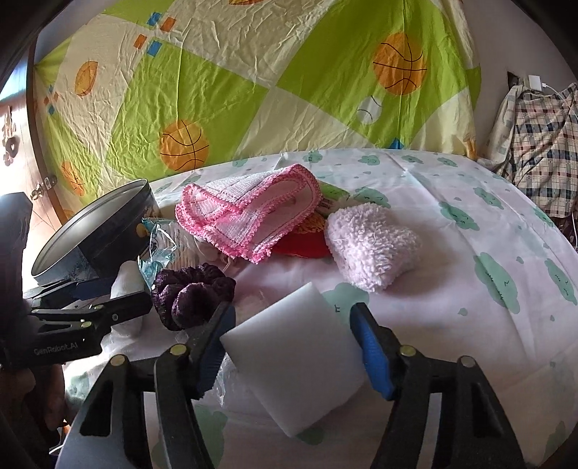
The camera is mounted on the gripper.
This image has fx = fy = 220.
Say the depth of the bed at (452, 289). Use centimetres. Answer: 13.7 cm from the camera.
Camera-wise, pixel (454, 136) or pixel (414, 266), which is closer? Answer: pixel (414, 266)
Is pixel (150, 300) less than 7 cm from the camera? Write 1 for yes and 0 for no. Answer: 0
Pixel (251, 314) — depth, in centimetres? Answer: Approximately 15.2 cm.
